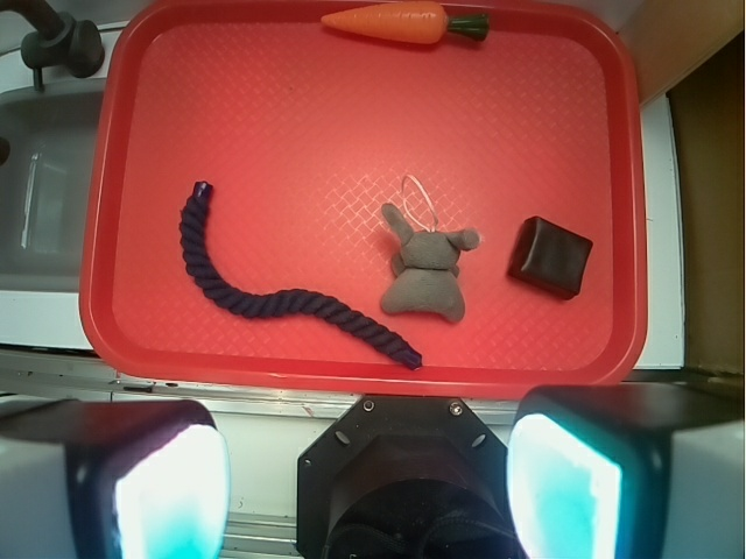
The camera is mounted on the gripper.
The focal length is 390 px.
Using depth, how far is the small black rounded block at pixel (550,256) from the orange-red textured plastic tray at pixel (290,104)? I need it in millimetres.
Estimated: 226 millimeters.
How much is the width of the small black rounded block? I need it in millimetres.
Close to 51 millimeters.
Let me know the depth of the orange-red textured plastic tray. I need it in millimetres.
I'd say 297 millimeters.
